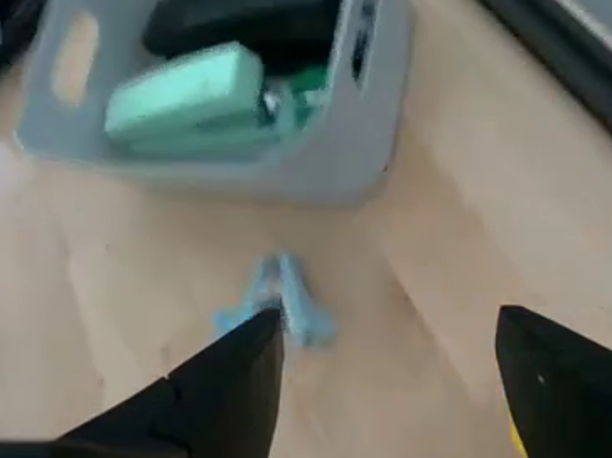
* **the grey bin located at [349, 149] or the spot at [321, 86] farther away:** The spot at [321, 86]
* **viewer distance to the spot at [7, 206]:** 42.6 cm
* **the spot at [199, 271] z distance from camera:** 31.8 cm
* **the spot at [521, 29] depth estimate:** 25.0 cm
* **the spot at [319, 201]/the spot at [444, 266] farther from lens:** The spot at [319, 201]
